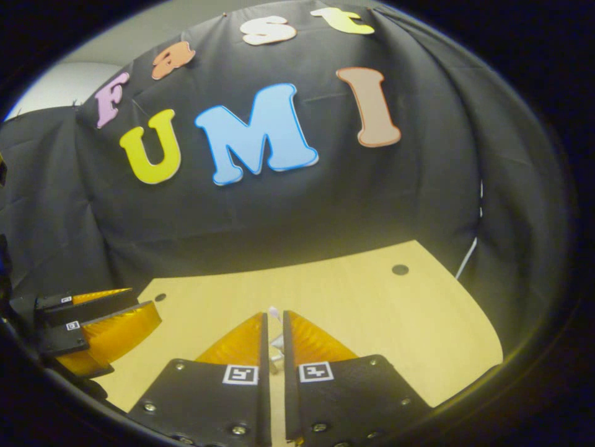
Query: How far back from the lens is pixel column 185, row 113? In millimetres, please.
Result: Approximately 492 millimetres
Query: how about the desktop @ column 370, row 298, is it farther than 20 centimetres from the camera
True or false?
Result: True
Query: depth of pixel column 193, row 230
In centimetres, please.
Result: Approximately 65.9 centimetres
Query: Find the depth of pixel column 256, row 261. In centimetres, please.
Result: Approximately 70.4 centimetres
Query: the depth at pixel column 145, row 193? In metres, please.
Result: Approximately 0.596 metres
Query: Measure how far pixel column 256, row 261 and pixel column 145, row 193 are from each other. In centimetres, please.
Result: Approximately 53.5 centimetres
